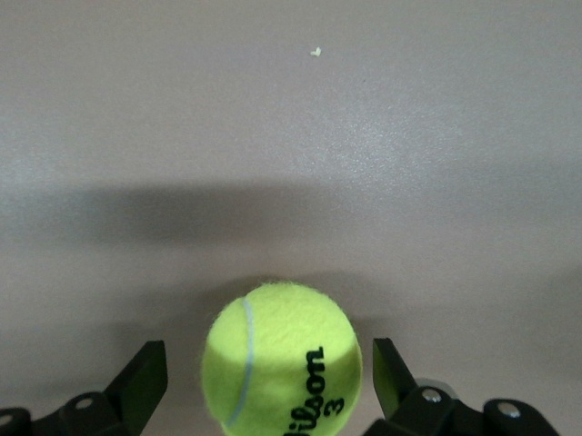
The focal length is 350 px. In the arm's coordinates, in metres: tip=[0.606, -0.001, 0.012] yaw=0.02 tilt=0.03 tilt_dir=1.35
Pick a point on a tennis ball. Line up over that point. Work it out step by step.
Tennis ball: at (282, 358)
Spot straight below the gripper: (270, 347)
Error right in the picture: about 0.006 m
Error up in the picture: about 0.015 m (measured in the arm's xy plane; from this camera angle, the point appears below the landing spot)
Picture right, in the arm's axes = (cos(yaw), sin(yaw)) = (cos(0.02), sin(0.02)) = (1.000, 0.020)
Picture up, in the arm's axes = (-sin(yaw), cos(yaw)) = (-0.020, 1.000)
Move = error right * picture right + error up * picture up = 0.006 * (1.000, 0.020) + 0.015 * (-0.020, 1.000) = (0.006, 0.015) m
Goal = tip + move = (0.606, -0.001) + (0.006, 0.015) = (0.612, 0.014) m
Distance to move = sqrt(0.006^2 + 0.015^2) = 0.016 m
Lined up before the move (within 0.02 m)? 0.016 < 0.02, so yes
